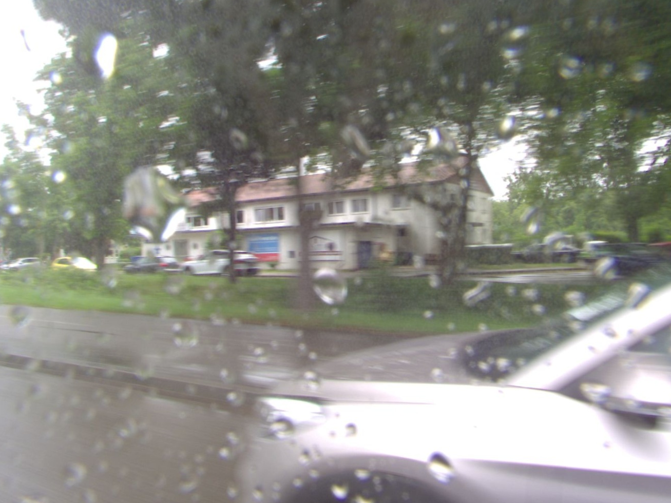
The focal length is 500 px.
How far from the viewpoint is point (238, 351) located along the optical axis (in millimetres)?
7332

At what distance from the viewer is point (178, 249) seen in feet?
138

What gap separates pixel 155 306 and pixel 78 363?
5336mm

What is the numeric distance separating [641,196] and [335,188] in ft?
117

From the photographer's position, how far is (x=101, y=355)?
7.17 m

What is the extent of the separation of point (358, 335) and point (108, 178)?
2340 cm

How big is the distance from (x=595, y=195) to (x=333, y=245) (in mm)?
22743

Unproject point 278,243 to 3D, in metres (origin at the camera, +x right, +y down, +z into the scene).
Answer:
(-4.28, -0.61, 37.39)

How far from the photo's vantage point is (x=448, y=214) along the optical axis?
1637 centimetres

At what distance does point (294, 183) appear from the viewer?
32.2ft

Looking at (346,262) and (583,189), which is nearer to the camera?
(346,262)

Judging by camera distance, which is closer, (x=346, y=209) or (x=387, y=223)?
(x=387, y=223)

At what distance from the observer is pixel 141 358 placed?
6.95 meters

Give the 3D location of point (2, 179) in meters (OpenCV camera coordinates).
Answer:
(-22.19, -4.61, 32.90)

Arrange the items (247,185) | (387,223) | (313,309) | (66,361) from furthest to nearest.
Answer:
(387,223)
(247,185)
(313,309)
(66,361)

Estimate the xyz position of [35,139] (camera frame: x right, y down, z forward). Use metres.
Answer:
(-9.86, -3.53, 16.31)

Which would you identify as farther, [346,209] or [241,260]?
[346,209]

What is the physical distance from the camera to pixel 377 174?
32917 mm

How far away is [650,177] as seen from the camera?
129 ft

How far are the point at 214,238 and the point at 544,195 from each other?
1188 inches

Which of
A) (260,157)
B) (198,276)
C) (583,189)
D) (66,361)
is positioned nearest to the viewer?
(66,361)

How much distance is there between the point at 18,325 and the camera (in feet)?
34.5

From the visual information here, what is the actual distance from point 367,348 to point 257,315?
3740 millimetres
